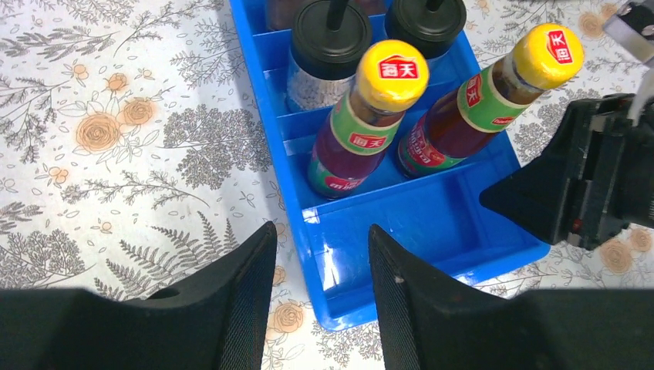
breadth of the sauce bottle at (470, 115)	4cm
